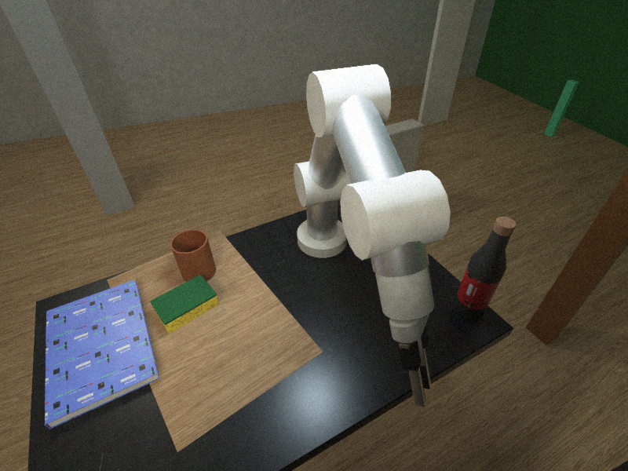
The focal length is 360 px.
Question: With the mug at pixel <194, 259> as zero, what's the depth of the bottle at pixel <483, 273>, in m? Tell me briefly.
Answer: That's about -0.124 metres.

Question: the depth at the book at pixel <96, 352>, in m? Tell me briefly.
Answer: Approximately 0.652 metres.

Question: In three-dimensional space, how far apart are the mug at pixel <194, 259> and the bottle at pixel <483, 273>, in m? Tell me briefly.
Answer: Around 0.560 metres.

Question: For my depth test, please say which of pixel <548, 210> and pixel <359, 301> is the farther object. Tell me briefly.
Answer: The more distant is pixel <548, 210>.

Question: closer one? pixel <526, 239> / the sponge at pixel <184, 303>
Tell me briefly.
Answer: The sponge at pixel <184, 303>, it seems.

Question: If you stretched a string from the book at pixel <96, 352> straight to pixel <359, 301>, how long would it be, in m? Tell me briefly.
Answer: About 0.507 metres.

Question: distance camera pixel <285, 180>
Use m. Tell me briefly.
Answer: About 2.638 metres from the camera.

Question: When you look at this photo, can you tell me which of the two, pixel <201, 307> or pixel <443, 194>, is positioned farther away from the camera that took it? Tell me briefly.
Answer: Pixel <201, 307> is farther.

